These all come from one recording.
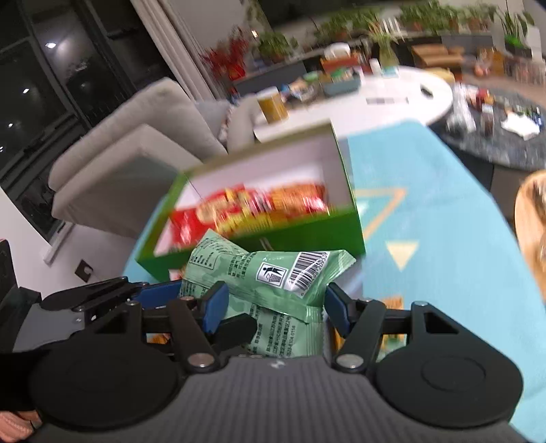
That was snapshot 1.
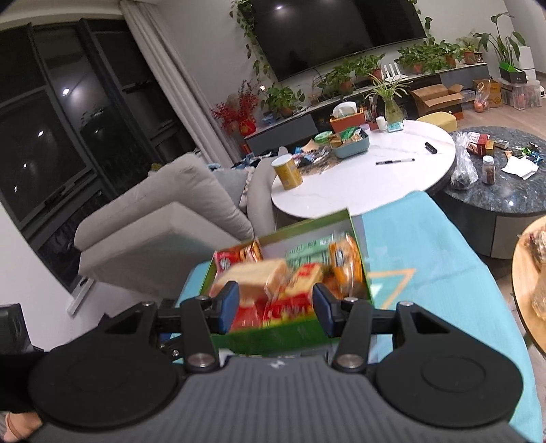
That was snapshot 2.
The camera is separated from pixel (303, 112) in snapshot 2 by 2120 millimeters.
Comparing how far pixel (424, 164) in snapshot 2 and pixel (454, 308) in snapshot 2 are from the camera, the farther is pixel (424, 164) in snapshot 2.
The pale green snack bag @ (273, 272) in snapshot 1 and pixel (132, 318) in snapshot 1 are 82 millimeters apart.
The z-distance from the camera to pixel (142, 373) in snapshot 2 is 45 millimeters.
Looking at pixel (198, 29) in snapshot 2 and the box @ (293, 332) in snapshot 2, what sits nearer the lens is the box @ (293, 332) in snapshot 2.
